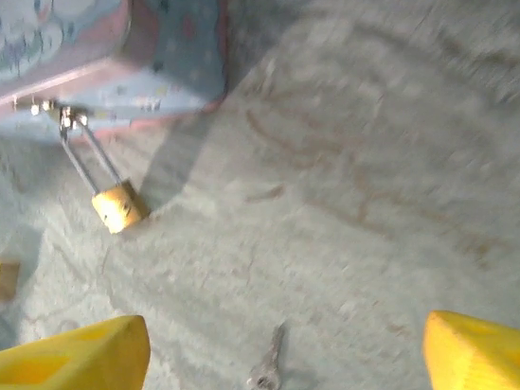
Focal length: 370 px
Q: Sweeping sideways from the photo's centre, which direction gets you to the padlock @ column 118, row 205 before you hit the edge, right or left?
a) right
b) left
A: b
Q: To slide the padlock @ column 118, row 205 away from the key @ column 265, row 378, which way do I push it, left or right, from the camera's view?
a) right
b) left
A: b
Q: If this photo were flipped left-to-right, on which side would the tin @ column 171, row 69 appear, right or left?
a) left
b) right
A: b
